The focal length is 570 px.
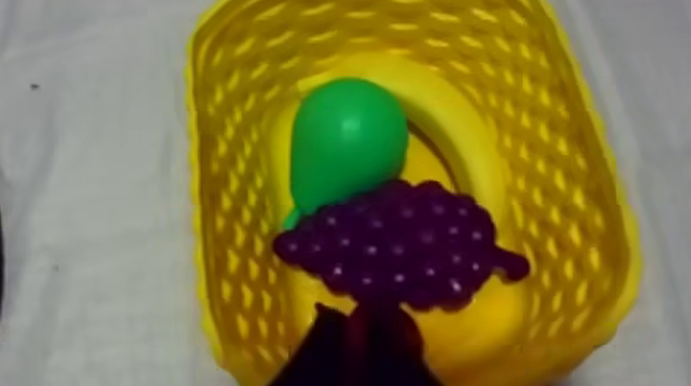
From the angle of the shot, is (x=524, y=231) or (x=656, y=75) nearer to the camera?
(x=524, y=231)

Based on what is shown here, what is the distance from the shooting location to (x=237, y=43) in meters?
0.281

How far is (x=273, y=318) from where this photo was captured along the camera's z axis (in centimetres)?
26.3

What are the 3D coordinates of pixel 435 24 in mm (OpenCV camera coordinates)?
(51, -97, 313)

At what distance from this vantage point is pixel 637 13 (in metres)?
0.384

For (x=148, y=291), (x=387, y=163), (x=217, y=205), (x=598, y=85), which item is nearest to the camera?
(x=217, y=205)

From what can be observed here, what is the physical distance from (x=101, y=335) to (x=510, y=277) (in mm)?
239

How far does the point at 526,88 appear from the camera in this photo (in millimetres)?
289

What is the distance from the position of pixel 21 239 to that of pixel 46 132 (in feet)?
0.262

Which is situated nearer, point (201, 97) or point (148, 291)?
point (201, 97)

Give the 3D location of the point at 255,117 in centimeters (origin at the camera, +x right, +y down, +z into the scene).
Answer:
(-5.0, -4.2, 31.3)

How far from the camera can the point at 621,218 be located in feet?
0.707

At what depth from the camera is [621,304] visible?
0.201m

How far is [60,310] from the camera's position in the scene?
1.039 feet

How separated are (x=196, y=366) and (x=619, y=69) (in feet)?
1.113

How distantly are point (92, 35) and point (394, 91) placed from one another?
0.797 feet

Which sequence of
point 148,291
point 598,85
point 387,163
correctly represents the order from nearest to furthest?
point 387,163 < point 148,291 < point 598,85

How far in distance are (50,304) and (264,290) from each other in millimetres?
158

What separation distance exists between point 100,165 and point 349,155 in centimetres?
18.3

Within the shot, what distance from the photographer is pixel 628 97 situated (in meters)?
0.354

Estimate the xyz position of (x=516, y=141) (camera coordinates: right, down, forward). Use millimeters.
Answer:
(93, -29, 303)

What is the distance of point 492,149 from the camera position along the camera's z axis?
1.014 ft
